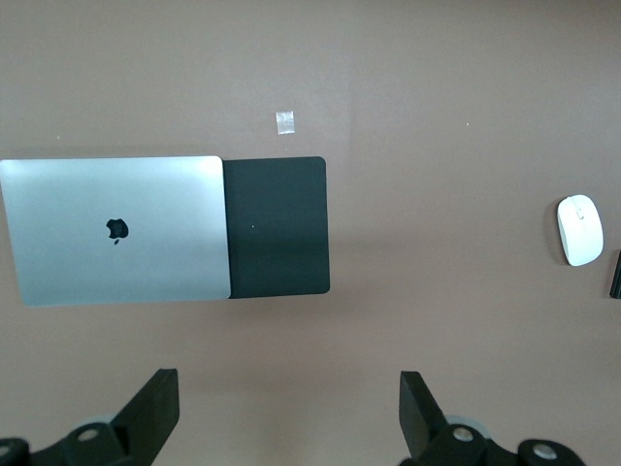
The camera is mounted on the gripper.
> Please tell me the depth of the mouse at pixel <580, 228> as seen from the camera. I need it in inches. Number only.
22.5
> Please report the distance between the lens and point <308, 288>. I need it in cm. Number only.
57.7
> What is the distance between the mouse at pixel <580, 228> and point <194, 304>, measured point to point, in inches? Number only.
23.7
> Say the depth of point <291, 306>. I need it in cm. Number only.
58.2
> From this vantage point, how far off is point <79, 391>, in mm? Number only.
586
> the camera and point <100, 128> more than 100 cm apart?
no
